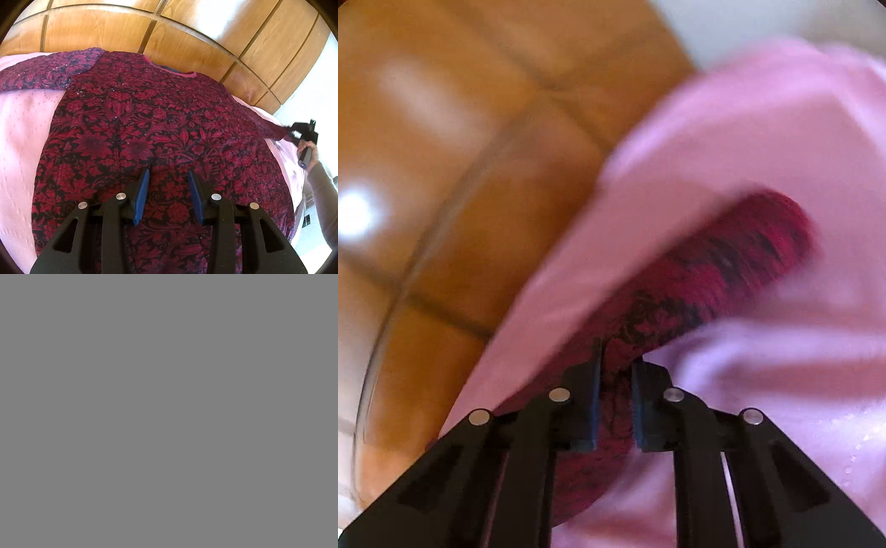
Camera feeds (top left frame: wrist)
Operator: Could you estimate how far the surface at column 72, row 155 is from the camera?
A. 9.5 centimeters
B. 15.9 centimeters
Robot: A.
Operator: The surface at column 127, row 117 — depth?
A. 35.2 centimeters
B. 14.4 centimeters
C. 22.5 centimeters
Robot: B.
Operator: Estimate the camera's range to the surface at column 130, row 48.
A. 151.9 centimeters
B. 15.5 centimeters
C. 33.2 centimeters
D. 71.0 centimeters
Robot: C.
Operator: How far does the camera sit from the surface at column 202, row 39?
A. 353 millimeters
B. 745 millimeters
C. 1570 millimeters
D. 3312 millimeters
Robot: A.
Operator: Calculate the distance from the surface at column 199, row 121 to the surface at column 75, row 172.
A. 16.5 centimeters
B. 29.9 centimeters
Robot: A.
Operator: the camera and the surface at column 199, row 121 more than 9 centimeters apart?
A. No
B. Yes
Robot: B.
